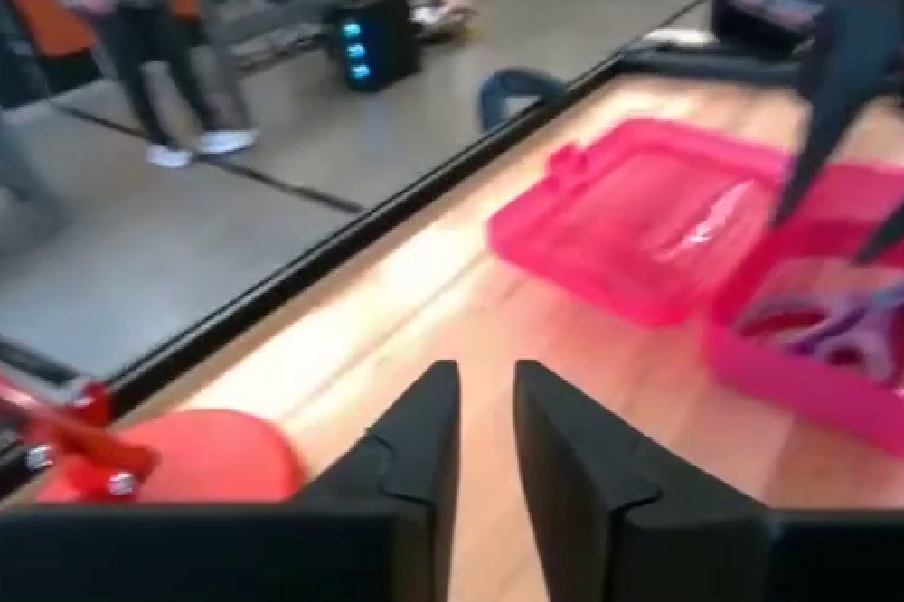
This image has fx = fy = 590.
What's the approach distance from the fingertips to the purple-handled scissors at pixel (847, 328)? I need it in inches.
Answer:
I'd say 7.7 inches.
Q: lateral offset of the purple-handled scissors at pixel (847, 328) from the end effector's fingertips. I need it in inches.
Answer:
Looks like 8.4 inches right.
